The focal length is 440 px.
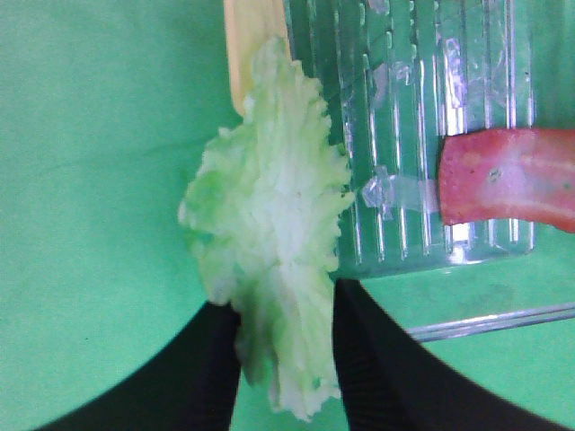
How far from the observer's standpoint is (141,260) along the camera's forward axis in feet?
0.661

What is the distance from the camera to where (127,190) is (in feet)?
0.641

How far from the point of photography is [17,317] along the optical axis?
200mm

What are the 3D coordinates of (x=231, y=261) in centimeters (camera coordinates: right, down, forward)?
(-1.3, 1.6, 10.8)

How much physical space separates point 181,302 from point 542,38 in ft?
0.670

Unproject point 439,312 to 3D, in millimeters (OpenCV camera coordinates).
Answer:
(62, 48, 181)

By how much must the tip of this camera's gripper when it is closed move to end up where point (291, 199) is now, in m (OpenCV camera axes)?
(0.002, -0.031, 0.009)

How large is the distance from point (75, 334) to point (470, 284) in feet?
0.594

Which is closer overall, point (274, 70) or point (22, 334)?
point (274, 70)

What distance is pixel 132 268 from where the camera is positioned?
0.661 feet

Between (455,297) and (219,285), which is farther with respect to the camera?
(455,297)

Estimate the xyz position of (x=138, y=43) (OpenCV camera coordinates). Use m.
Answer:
(-0.061, -0.063, 0.186)

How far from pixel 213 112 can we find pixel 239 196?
0.303 ft

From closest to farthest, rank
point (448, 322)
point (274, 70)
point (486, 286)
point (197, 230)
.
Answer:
point (197, 230) → point (274, 70) → point (448, 322) → point (486, 286)

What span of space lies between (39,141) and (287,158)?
0.119m

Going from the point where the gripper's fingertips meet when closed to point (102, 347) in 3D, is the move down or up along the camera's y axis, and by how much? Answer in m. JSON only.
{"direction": "down", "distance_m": 0.038}

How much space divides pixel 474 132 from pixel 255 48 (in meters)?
0.122

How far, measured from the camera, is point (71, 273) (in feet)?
0.653

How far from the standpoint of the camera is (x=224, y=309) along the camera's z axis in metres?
0.099

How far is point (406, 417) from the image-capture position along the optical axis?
0.202 ft

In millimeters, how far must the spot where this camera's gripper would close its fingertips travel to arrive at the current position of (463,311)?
95

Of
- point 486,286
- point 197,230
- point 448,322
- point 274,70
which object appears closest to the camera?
point 197,230

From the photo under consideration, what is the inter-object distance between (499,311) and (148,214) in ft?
0.499

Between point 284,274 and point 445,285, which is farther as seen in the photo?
point 445,285

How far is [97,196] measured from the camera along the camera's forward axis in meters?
0.194

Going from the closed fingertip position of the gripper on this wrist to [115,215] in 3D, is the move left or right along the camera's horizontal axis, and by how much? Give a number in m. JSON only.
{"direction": "left", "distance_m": 0.075}

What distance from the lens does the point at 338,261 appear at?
0.685 feet
